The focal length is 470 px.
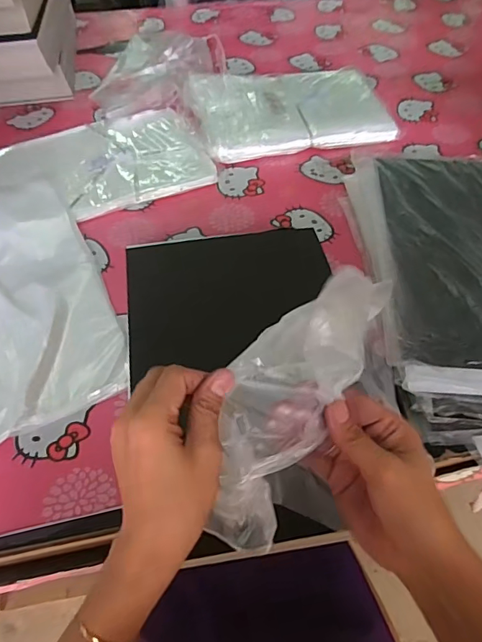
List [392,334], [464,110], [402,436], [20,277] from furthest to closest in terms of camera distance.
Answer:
[464,110] → [20,277] → [392,334] → [402,436]

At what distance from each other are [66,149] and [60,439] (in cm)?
50.1

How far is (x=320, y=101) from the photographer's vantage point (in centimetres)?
84.3

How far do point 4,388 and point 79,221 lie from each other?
27.3 cm

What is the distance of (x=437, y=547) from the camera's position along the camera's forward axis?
29.7 centimetres

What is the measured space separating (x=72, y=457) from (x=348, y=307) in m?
0.328

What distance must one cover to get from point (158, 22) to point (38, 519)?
1.172 metres

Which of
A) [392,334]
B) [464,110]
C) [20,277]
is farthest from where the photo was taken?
[464,110]

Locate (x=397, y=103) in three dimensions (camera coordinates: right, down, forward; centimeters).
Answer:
(30.5, -42.4, 91.3)

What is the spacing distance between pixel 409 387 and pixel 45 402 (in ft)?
1.268

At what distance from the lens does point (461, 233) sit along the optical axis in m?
0.607

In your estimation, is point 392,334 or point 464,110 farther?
point 464,110

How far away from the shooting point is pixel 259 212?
2.332 feet

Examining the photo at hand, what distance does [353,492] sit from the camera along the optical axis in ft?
1.089

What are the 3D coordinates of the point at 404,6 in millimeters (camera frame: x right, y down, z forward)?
(424, -819, 1217)

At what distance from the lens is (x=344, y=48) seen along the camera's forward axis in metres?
1.084

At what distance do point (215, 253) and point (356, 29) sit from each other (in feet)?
2.847

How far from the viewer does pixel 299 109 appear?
823 mm

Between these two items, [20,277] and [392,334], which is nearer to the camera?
[392,334]

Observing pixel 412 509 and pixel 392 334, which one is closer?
pixel 412 509

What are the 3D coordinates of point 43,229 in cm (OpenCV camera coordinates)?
(-28.2, -13.0, 66.6)

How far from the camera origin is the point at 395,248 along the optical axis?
23.26 inches

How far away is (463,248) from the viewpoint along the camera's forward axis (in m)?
0.593
